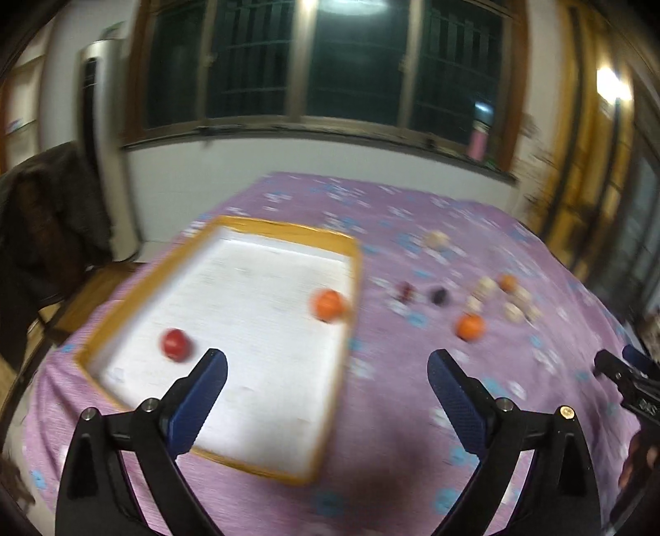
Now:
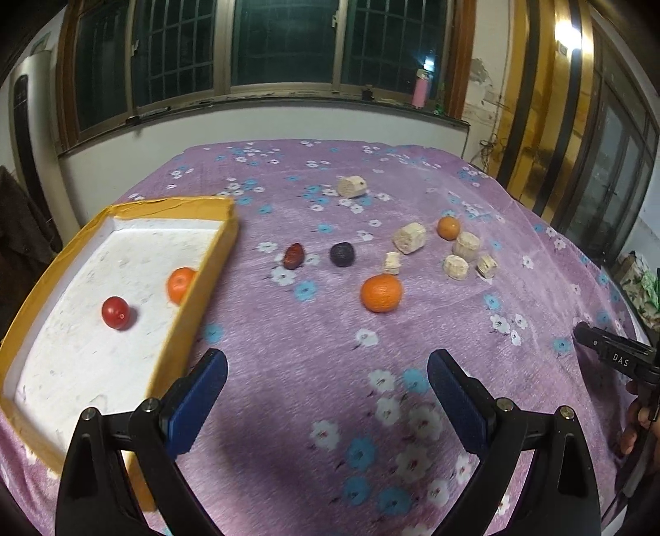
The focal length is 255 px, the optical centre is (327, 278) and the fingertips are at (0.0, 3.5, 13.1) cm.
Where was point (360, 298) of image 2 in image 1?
[455, 329]
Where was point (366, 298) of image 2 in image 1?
[462, 330]
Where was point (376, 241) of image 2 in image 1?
[460, 289]
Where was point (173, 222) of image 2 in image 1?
[293, 246]
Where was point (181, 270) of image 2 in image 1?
[330, 292]
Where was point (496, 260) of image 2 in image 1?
[540, 310]
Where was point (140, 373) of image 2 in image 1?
[295, 372]
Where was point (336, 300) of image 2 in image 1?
[439, 329]
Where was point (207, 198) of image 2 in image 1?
[331, 233]
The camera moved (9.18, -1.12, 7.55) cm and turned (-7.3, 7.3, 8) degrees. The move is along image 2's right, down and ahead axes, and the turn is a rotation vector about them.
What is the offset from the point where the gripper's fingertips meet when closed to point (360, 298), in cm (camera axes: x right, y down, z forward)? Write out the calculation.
In image 1: (455, 329)
Lens distortion: too large to triangulate
Depth ≈ 22.0 cm
Right of the camera = (x - centre x) * depth / focal length = (360 - 327) * 22.0 / 255 = 2.8 cm
Down from the camera = (y - centre y) * depth / focal length = (298 - 278) * 22.0 / 255 = 1.7 cm
Offset = (right, down, depth) - fingertips = (2.8, 1.7, 22.0) - (0.0, 3.5, 13.1) = (2.8, -1.8, 8.9) cm
Between the fingers? no
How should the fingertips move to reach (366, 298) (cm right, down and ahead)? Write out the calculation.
In image 1: (462, 330)
Lens distortion: too large to triangulate
Depth ≈ 20.1 cm
Right of the camera = (x - centre x) * depth / focal length = (366 - 327) * 20.1 / 255 = 3.1 cm
Down from the camera = (y - centre y) * depth / focal length = (298 - 278) * 20.1 / 255 = 1.6 cm
Offset = (right, down, depth) - fingertips = (3.1, 1.6, 20.1) - (0.0, 3.5, 13.1) = (3.1, -1.9, 7.0) cm
Between the fingers? no
